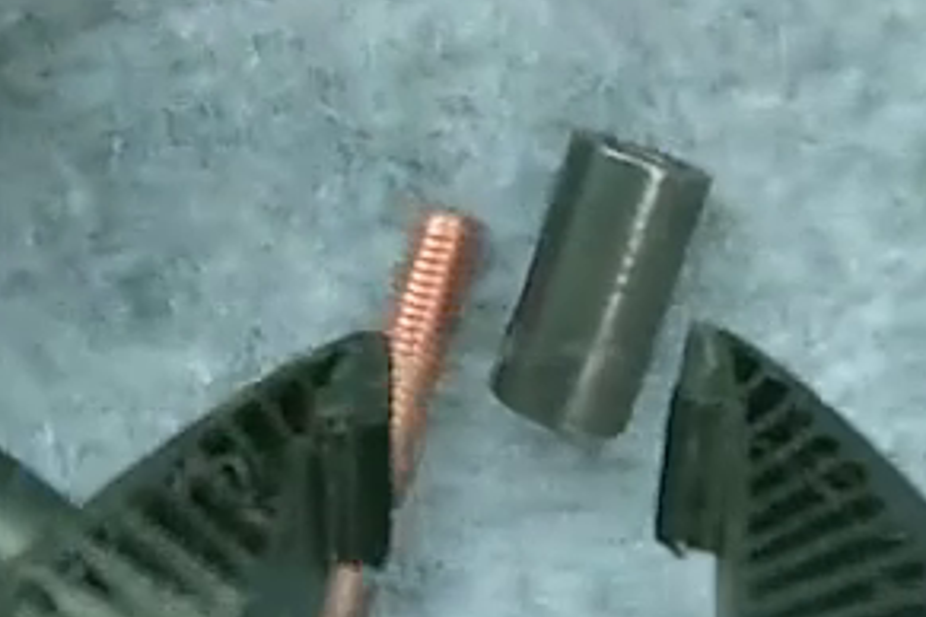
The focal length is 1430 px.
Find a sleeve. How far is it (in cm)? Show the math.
Location: (599, 240)
Opposite edges: (551, 428), (645, 147)
Size in the image = √((645 - 551)² + (428 - 147)²) = 296 px
True size ≈ 3.4 cm
Depth = focal length × true size / size in the image = 1430 × 3.4 / 296 = 16.4 cm
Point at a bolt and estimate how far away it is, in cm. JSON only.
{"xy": [427, 297], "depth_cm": 18.1}
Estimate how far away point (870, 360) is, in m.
0.175
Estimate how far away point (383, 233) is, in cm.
18.9
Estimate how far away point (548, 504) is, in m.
0.184
